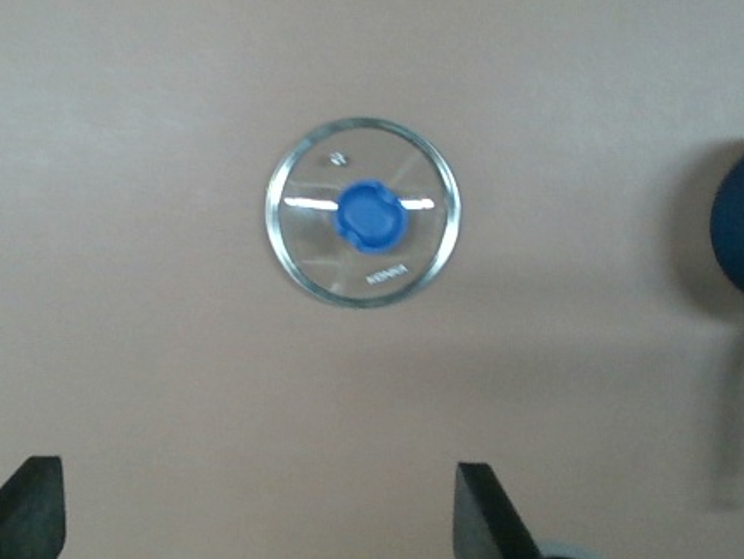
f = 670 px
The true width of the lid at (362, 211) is 18 cm.
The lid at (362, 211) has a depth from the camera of 55 cm.
